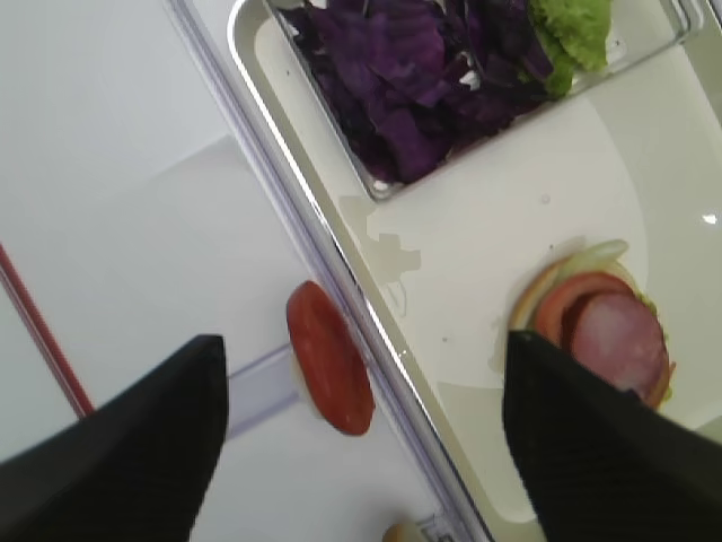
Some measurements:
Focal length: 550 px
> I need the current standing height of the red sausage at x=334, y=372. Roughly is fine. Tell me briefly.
It stands 6cm high.
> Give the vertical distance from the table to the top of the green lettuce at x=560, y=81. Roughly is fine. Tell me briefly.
Its top is 3cm up.
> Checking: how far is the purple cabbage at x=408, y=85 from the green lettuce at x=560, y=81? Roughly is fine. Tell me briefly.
roughly 9cm
